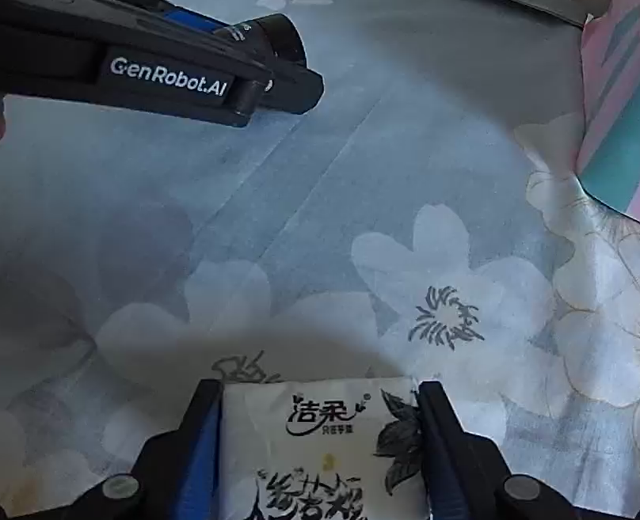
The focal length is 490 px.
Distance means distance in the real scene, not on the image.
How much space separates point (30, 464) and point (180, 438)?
0.053 metres

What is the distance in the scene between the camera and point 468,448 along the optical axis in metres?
0.087

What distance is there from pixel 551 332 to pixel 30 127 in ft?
0.680

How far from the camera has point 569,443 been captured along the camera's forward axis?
0.358 ft

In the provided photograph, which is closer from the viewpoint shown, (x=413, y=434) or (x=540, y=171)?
(x=413, y=434)

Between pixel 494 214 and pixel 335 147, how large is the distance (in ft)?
0.209

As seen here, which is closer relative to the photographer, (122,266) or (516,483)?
(516,483)

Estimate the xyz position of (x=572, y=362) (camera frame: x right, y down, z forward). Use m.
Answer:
(0.074, 0.030, 0.126)

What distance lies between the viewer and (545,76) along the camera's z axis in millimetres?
205

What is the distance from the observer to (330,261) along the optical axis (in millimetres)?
151

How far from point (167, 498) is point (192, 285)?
0.077 m

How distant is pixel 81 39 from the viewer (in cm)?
8.9

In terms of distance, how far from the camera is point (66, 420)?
0.110 metres

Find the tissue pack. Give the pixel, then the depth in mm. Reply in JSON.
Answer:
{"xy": [329, 516], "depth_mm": 92}

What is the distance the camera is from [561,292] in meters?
0.143

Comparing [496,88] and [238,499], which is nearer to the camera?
[238,499]

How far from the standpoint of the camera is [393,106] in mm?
193

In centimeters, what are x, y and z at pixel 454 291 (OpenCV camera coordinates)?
(4.2, 1.0, 14.7)
